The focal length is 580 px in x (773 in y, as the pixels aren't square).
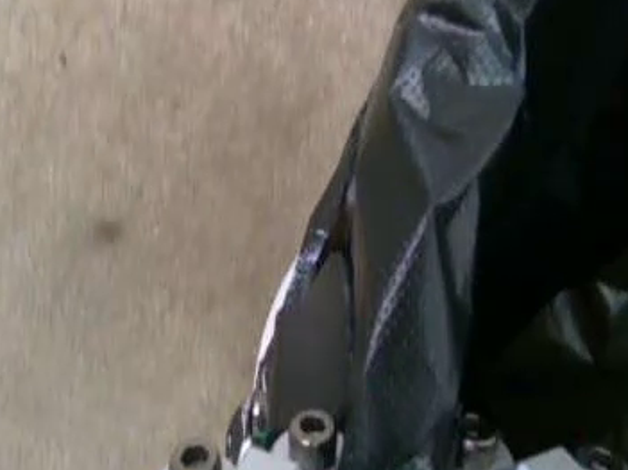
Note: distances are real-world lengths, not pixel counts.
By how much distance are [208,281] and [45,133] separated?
131 millimetres

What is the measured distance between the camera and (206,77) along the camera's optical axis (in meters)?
0.439

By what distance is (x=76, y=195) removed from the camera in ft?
1.263

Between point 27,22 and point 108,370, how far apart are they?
0.591ft

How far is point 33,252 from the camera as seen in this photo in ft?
1.211

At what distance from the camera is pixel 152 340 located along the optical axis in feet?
1.302

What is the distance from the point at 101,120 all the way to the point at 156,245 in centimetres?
7.4

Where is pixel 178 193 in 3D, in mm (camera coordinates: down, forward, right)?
(-21, 418, -97)

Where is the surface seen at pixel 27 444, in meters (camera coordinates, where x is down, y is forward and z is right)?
(0.099, 0.353, -0.179)

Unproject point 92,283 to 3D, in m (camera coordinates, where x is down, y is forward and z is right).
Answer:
(0.025, 0.383, -0.147)

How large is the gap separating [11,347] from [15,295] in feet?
0.081

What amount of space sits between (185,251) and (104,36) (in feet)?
0.407

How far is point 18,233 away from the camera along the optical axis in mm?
366

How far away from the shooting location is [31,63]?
0.382m

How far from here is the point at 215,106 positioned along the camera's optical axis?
43.9 cm

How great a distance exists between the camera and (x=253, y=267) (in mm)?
438

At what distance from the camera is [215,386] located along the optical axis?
0.413 metres
